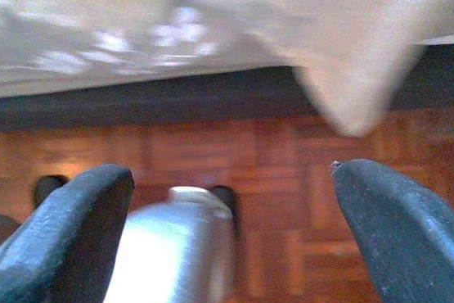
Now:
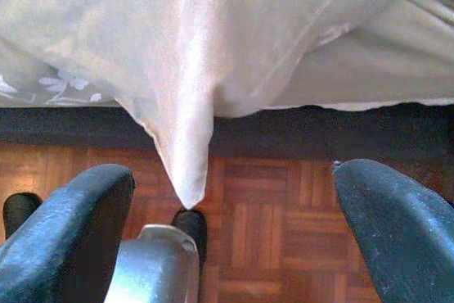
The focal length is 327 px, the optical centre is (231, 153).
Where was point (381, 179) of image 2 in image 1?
on the gripper
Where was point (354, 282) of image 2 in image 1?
hidden
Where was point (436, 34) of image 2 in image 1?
out of view
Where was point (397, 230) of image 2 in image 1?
on the gripper
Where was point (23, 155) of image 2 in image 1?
[93, 137]
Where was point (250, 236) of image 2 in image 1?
[329, 196]
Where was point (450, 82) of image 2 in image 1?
out of view
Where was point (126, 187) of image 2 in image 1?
on the gripper
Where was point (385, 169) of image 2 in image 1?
on the gripper
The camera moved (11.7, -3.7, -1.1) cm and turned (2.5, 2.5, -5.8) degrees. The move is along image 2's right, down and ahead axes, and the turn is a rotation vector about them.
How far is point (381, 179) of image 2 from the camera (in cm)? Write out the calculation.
Same point in image 1: it moves with the camera, so can't triangulate
Estimated depth ≈ 8.0 cm
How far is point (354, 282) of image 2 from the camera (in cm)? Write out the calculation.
Same point in image 1: hidden, so can't triangulate
Estimated depth ≈ 66.3 cm
